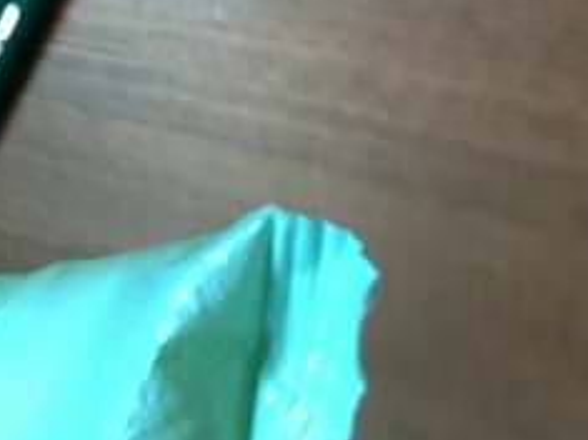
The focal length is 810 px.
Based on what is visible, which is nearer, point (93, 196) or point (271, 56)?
point (271, 56)

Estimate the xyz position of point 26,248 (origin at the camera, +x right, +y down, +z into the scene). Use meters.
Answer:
(-0.084, 0.009, 0.247)

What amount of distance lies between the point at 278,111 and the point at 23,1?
0.283ft

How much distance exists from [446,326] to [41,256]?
123 mm

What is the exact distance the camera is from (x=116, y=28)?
23.3 cm

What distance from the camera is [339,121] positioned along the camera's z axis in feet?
0.68

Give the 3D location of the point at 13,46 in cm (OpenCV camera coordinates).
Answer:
(-8.4, -5.3, 23.7)

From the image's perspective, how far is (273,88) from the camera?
8.42 inches

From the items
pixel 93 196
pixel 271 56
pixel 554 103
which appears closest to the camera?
pixel 554 103

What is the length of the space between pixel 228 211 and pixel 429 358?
63mm

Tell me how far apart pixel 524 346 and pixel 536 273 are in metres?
0.02

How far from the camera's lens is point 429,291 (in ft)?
0.65

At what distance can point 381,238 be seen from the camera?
0.666 ft

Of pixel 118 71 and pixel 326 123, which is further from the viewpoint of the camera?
pixel 118 71

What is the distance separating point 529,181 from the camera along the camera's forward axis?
0.626 feet

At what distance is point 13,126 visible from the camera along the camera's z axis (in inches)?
9.80

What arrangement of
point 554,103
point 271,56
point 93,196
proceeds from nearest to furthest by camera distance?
1. point 554,103
2. point 271,56
3. point 93,196

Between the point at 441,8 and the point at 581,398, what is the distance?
9.2cm

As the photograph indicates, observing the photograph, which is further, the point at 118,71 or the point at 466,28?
the point at 118,71

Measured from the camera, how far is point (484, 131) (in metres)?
0.19

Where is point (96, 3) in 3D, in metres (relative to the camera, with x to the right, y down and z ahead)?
(-0.058, -0.064, 0.236)

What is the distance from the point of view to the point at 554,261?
189mm

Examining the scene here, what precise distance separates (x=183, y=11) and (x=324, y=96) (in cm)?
4.8
